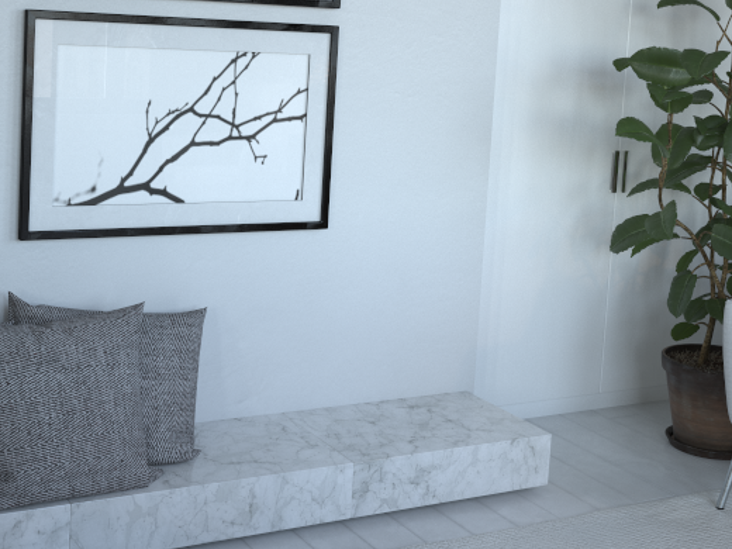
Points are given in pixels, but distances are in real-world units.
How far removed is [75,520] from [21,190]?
733 millimetres

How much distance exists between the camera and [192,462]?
9.53 feet

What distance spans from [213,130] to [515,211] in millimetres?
1059

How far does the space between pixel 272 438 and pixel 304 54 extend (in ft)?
3.11

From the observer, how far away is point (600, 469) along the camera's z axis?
3.47 meters

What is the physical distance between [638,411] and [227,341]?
4.88 feet

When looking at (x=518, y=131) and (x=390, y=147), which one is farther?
(x=518, y=131)

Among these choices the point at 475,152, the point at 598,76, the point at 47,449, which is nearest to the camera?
the point at 47,449

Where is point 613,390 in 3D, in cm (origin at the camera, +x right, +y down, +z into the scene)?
(78, 36, 400)

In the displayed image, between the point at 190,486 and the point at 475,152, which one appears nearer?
the point at 190,486

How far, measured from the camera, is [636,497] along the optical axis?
10.8 feet

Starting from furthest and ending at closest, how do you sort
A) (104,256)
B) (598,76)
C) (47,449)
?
(598,76) > (104,256) > (47,449)

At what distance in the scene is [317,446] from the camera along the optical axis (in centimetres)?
306

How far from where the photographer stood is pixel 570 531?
303cm

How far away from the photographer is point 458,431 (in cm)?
323

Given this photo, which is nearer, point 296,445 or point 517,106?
point 296,445

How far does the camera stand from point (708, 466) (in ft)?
11.6

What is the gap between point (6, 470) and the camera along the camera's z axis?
2.57 meters

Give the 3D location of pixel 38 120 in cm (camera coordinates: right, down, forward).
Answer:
(-74, -35, 279)

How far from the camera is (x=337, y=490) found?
9.70 ft

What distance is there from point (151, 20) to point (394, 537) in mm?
1323

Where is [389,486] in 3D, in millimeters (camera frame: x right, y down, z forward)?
(55, 498, 3029)

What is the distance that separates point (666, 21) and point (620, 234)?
0.75m
